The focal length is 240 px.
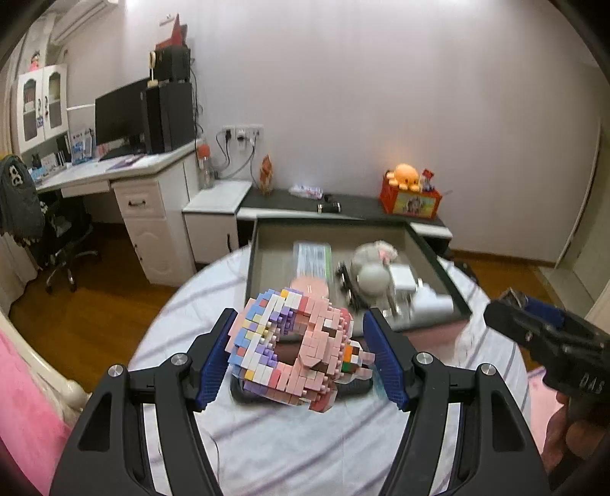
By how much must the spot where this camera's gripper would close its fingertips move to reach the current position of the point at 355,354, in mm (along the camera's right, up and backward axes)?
(24, -10, 37)

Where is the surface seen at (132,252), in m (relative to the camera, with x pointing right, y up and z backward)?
(-1.285, -0.005, -1.475)

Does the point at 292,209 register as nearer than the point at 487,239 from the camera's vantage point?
Yes

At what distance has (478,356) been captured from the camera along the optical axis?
0.777 feet

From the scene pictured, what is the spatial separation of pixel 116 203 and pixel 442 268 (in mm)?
2204

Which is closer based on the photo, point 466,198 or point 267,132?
point 267,132

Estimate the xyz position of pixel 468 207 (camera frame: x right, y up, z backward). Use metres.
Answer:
(1.257, 0.328, -1.404)

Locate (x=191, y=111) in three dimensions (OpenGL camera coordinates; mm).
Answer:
(-617, 794, -1060)

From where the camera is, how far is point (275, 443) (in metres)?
0.17

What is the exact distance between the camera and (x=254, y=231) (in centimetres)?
35.5

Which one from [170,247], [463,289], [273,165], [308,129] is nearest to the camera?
[463,289]

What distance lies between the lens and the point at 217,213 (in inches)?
43.95

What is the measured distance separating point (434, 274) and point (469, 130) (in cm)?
142.8

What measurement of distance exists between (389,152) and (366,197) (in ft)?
1.07

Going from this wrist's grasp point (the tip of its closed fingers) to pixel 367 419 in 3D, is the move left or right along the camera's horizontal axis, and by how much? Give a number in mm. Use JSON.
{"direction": "right", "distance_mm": 71}

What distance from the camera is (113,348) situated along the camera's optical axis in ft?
2.83

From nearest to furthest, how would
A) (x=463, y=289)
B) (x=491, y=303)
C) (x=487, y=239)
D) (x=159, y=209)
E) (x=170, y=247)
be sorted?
(x=491, y=303) < (x=463, y=289) < (x=159, y=209) < (x=170, y=247) < (x=487, y=239)

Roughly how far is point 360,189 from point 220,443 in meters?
1.45

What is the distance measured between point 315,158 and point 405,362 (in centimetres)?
137.3

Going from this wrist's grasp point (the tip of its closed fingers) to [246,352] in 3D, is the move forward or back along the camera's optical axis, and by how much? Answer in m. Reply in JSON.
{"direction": "back", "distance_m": 0.045}

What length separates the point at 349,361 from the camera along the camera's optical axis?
9.0cm

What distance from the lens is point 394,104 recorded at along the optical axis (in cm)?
107.5

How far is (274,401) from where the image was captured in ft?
0.68

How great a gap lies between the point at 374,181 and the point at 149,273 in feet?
4.90

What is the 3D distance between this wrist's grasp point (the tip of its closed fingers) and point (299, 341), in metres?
0.10

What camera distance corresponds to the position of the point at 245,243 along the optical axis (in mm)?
1244

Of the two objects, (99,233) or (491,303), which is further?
(99,233)
